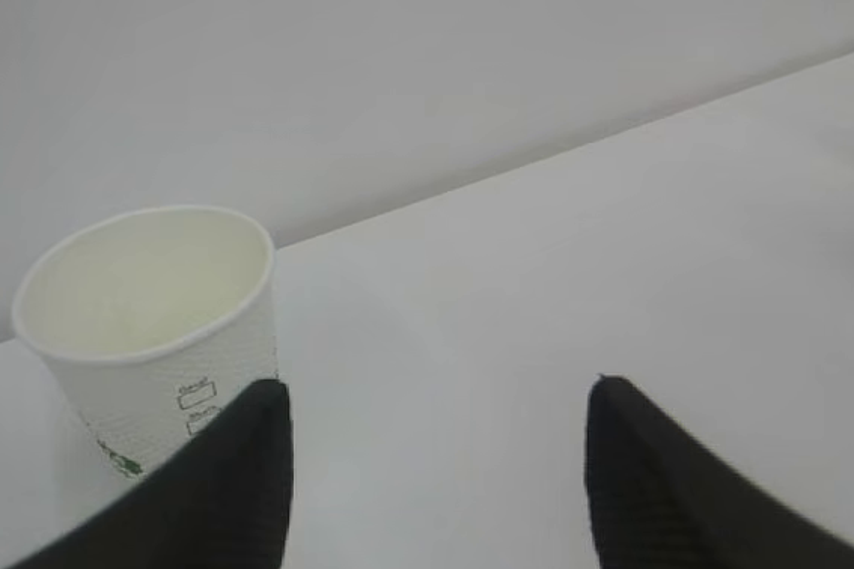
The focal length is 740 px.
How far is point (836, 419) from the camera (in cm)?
33.5
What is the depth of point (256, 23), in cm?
41.4
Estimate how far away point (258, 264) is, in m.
0.277
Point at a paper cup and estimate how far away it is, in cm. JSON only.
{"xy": [145, 309], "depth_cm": 30.8}
